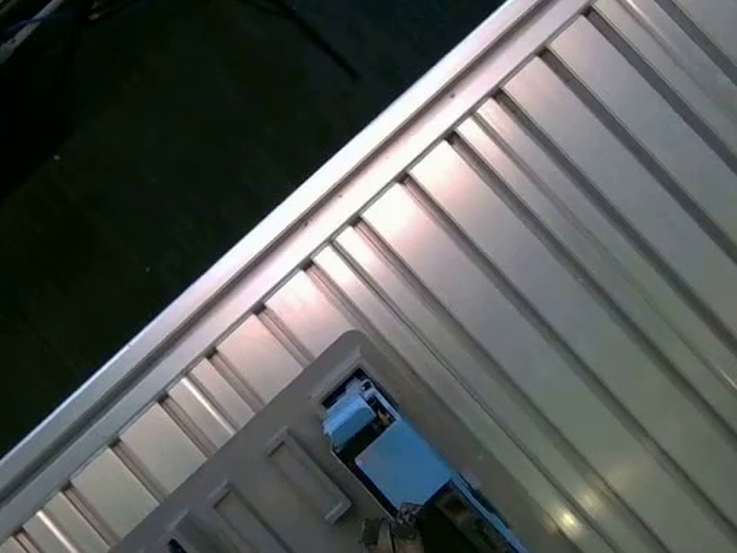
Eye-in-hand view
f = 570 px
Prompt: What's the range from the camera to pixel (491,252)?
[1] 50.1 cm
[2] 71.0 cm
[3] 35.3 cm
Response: 3

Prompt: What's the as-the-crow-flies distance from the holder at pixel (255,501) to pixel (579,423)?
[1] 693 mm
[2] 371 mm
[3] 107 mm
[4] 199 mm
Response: 4

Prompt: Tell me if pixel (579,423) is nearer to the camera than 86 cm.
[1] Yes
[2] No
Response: 1

